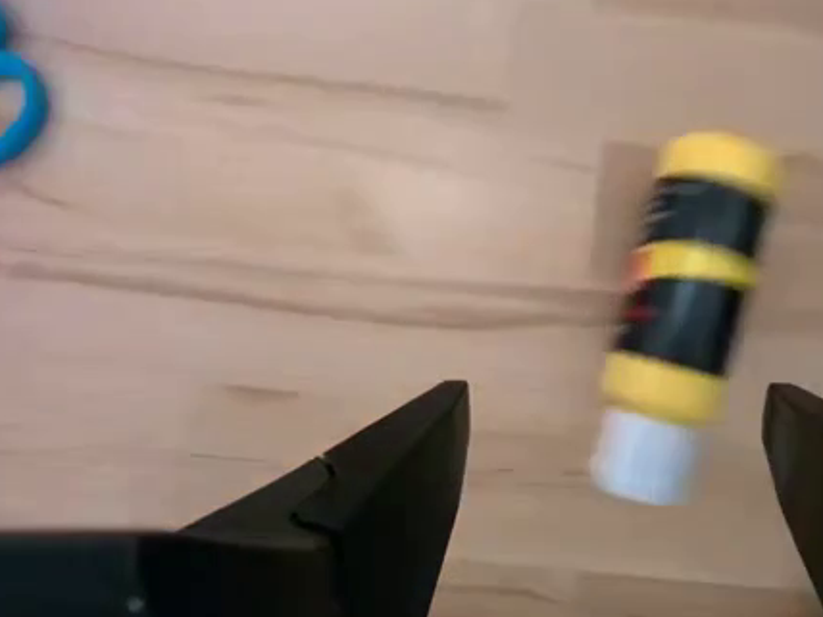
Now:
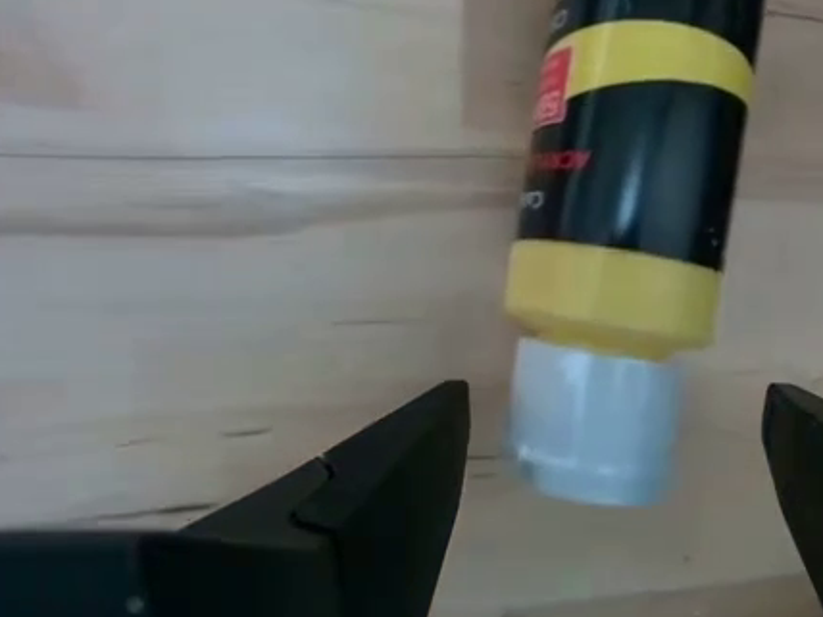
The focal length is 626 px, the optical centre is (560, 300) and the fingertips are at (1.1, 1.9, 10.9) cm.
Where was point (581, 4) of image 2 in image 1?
[657, 227]
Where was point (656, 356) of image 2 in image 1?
[685, 424]
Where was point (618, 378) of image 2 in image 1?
[661, 434]
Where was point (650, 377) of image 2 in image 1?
[680, 435]
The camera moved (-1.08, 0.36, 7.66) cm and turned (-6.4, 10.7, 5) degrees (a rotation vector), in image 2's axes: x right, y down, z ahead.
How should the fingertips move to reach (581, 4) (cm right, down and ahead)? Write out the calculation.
In image 1: (657, 227)
Lens distortion: small
Without the rotation = (657, 227) rotated by (6.4, -10.7, -5) degrees = (530, 153)
Shift in y = 153 - 4 = 149 px
Pixels from centre = 153 - 300 = -147 px
Depth = (focal length · move down - pixels from centre · move ahead) / shift = (626 · 0.36 - (-147) · 7.66) / 149 = (225.36 - (-1126.02)) / 149 = 1351.38 / 149 = 9.1 cm
Right of the camera = (x - centre x) · depth / focal length = (581 - 560) · 9.1 / 626 = 0.3 cm
Down from the camera = (y - centre y) · depth / focal length = (4 - 300) · 9.1 / 626 = -4.3 cm
Offset = (right, down, depth) - fingertips = (0.3, -4.3, 9.1) - (1.1, 1.9, 10.9) = (-0.8, -6.2, -1.8) cm
Between the fingers? no
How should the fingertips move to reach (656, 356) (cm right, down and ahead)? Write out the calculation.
In image 1: (685, 424)
Lens distortion: small
Without the rotation = (685, 424) rotated by (6.4, -10.7, -5) degrees = (572, 345)
Shift in x = 572 - 656 = -84 px
Pixels from centre = 572 - 560 = 12 px
Depth = (focal length · move right - pixels from centre · move ahead) / shift = (626 · (-1.08) - 12 · 7.66) / (-84) = (-676.08 - 91.92) / (-84) = -768 / (-84) = 9.1 cm
Right of the camera = (x - centre x) · depth / focal length = (656 - 560) · 9.1 / 626 = 1.4 cm
Down from the camera = (y - centre y) · depth / focal length = (356 - 300) · 9.1 / 626 = 0.8 cm
Offset = (right, down, depth) - fingertips = (1.4, 0.8, 9.1) - (1.1, 1.9, 10.9) = (0.3, -1.1, -1.8) cm
Between the fingers? maybe
